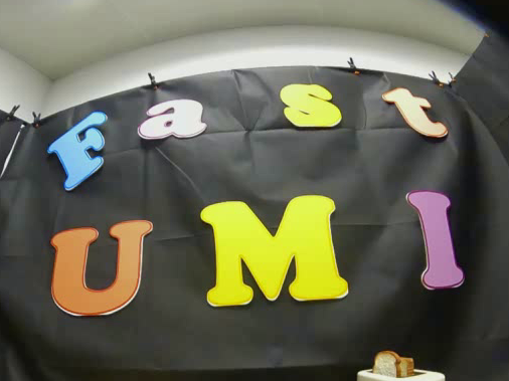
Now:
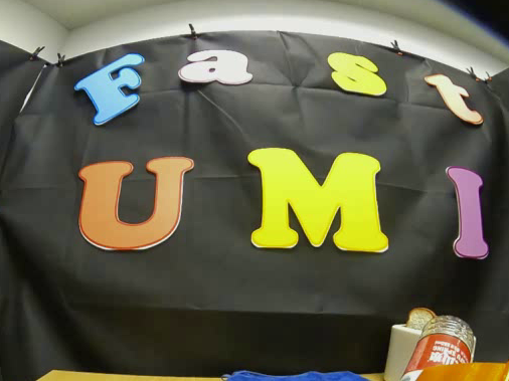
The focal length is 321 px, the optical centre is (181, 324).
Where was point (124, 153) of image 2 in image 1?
[90, 218]
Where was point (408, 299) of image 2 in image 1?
[374, 342]
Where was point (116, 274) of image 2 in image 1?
[85, 339]
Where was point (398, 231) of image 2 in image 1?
[359, 272]
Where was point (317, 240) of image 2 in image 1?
[272, 294]
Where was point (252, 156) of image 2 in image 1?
[205, 213]
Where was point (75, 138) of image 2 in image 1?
[49, 203]
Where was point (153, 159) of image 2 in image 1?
[115, 224]
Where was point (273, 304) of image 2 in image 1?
[231, 359]
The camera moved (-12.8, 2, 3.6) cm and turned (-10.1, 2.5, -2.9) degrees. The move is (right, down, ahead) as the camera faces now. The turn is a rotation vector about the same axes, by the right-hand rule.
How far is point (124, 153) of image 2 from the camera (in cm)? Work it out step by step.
Same point in image 1: (90, 218)
Lens distortion: too large to triangulate
Depth ≈ 76.5 cm
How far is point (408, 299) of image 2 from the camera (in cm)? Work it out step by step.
Same point in image 1: (374, 342)
Lens distortion: too large to triangulate
Depth ≈ 64.8 cm
